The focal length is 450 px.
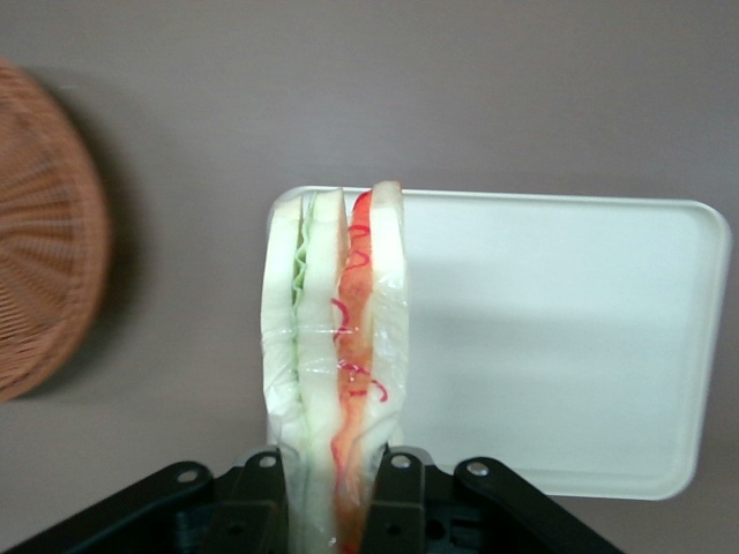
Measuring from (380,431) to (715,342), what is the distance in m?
0.40

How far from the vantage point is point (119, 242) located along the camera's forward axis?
39.2cm

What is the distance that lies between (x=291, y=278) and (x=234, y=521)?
79mm

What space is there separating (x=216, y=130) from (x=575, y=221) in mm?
313

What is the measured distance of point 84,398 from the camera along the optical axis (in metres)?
0.41

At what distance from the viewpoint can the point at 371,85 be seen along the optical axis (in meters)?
0.37

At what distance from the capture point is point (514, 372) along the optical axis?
15.50 inches

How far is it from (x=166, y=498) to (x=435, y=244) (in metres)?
0.31

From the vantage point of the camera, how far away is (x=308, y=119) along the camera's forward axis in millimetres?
375

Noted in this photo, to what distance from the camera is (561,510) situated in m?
0.10

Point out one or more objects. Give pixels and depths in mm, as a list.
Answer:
- sandwich (336, 359): 133 mm

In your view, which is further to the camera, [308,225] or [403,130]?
[403,130]

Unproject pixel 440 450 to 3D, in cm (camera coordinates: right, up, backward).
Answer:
(6.2, -15.2, -40.6)

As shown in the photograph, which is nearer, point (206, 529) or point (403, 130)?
point (206, 529)

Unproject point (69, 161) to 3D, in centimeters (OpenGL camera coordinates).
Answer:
(-22.2, 8.9, -32.6)

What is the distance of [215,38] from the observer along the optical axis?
0.37m

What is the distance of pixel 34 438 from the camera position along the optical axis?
0.42 metres

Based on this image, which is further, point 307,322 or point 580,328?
point 580,328
